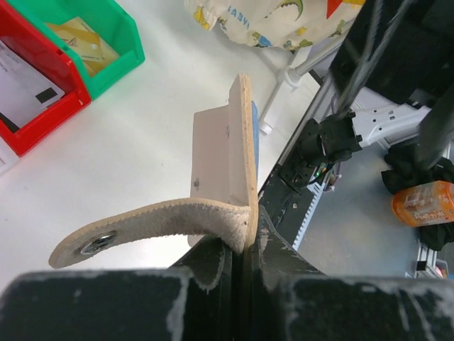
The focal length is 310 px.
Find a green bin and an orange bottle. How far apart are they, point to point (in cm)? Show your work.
Green bin: at (103, 14), depth ≈ 46.3 cm
Orange bottle: at (431, 204), depth ≈ 75.1 cm
Offset in the image plane ≈ 74.4 cm
Depth offset = 75.1 - 46.3 = 28.8 cm
Straight-line distance = √(offset in the image plane² + depth offset²) = √(74.4² + 28.8²) = 79.8 cm
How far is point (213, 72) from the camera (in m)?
0.615
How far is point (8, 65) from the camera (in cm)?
39.7
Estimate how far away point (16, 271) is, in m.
0.358
